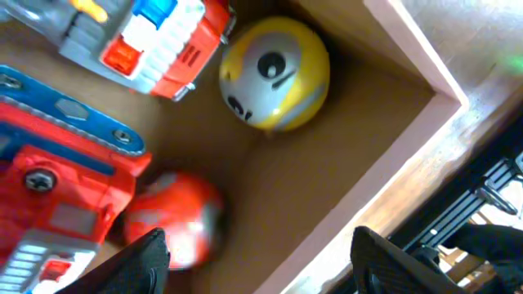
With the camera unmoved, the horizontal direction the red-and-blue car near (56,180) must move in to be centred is right.
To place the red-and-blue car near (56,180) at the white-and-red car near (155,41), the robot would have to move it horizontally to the right in the image.
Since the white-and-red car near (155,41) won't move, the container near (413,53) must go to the left in the image to meet it.
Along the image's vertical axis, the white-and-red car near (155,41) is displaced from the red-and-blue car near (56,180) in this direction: up.
